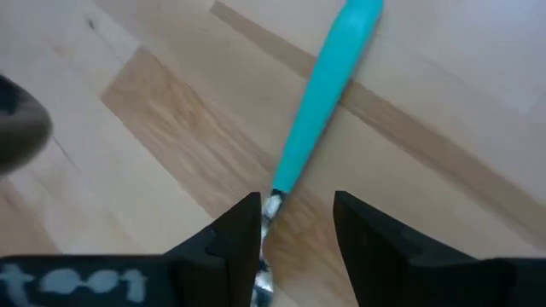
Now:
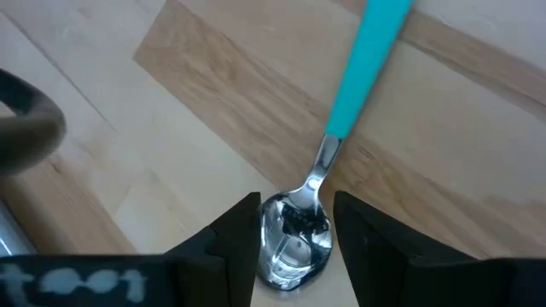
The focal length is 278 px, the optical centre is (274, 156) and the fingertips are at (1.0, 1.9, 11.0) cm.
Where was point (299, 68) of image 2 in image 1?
[254, 122]
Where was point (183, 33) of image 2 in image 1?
[151, 80]
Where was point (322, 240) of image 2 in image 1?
[265, 284]
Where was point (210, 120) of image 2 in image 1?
[169, 165]
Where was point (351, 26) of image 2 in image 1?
[300, 89]
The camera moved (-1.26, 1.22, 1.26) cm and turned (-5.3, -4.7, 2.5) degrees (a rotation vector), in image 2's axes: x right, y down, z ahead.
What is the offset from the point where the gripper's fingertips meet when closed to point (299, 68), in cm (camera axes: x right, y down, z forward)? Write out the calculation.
Match in image 1: (254, 122)
Lens distortion: small
Corrected for the turn = (254, 122) rotated by (5.3, 4.7, -2.5) degrees = (275, 96)
Shift in y = 96 − 68 = 28 px
Pixels from centre = 96 − 156 = -60 px
Depth = (focal length × move down − pixels from centre × move ahead) / shift = (278 × 1.22 − (-60) × 1.26) / 28 = (339.16 − (-75.6)) / 28 = 414.76 / 28 = 14.8 cm
Right of the camera = (x − centre x) × depth / focal length = (299 − 274) × 14.8 / 278 = 1.3 cm
Down from the camera = (y − centre y) × depth / focal length = (68 − 156) × 14.8 / 278 = -4.7 cm
From the fingertips = (right, down, depth) − fingertips = (1.3, -4.7, 14.8) − (1.0, 1.9, 11.0) = (0.3, -6.6, 3.8) cm
Between the fingers? no
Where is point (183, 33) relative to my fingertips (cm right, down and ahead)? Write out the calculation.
Match in image 1: (151, 80)
Lens distortion: small
Corrected for the turn = (151, 80) rotated by (5.3, 4.7, -2.5) degrees = (171, 60)
Shift in y = 60 − 33 = 27 px
Pixels from centre = 60 − 156 = -96 px
Depth = (focal length × move down − pixels from centre × move ahead) / shift = (278 × 1.22 − (-96) × 1.26) / 27 = (339.16 − (-120.96)) / 27 = 460.12 / 27 = 17.0 cm
Right of the camera = (x − centre x) × depth / focal length = (183 − 274) × 17.0 / 278 = -5.6 cm
Down from the camera = (y − centre y) × depth / focal length = (33 − 156) × 17.0 / 278 = -7.5 cm
From the fingertips = (right, down, depth) − fingertips = (-5.6, -7.5, 17.0) − (1.0, 1.9, 11.0) = (-6.6, -9.4, 6.0) cm
Between the fingers? no
